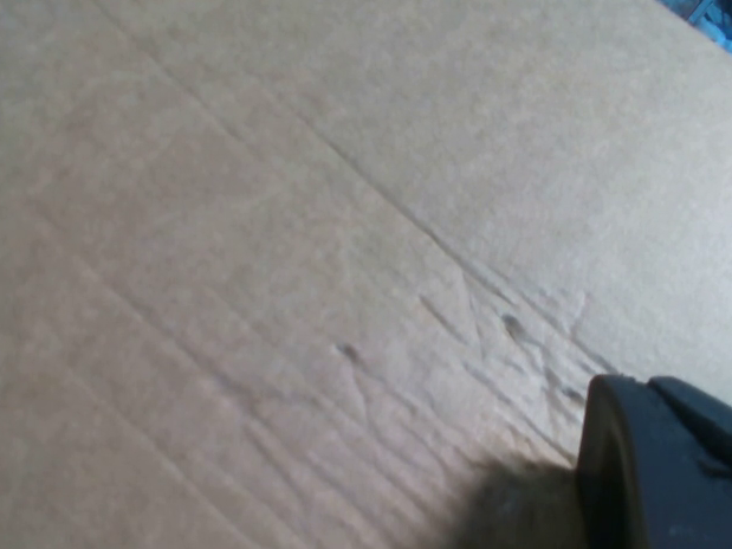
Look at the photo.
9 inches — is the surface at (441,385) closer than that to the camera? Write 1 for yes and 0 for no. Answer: 1
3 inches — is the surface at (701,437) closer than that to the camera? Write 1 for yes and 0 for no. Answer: 0
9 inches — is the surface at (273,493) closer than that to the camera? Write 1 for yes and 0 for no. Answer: 1
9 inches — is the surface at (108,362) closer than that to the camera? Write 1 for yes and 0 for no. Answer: 1
